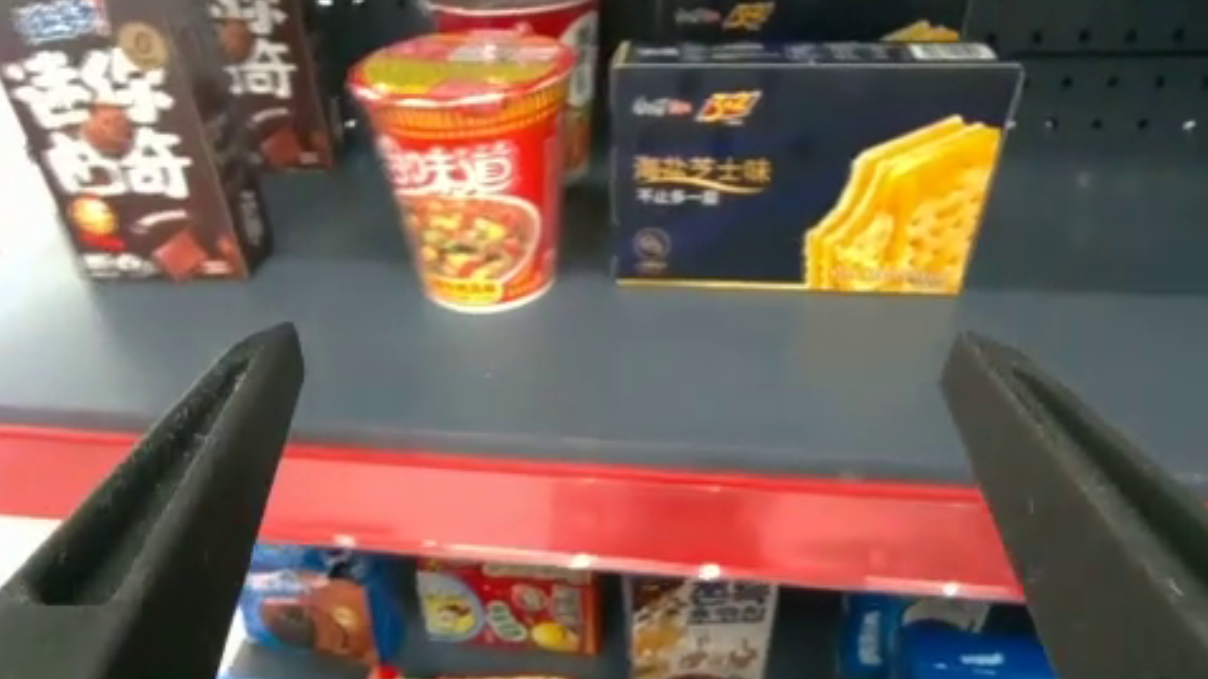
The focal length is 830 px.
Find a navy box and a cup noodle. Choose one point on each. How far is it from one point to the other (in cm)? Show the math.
Navy box: pixel (811, 178), depth ≈ 34.9 cm
Cup noodle: pixel (469, 165), depth ≈ 33.1 cm
Gap in the image plane ≈ 14.3 cm
Depth gap = 34.9 − 33.1 = 1.8 cm
Distance = √(gap in the image plane² + depth gap²) = √(14.3² + 1.8²) = 14.4 cm
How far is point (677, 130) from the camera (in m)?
0.347
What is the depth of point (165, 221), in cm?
40.4
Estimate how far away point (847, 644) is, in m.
0.659
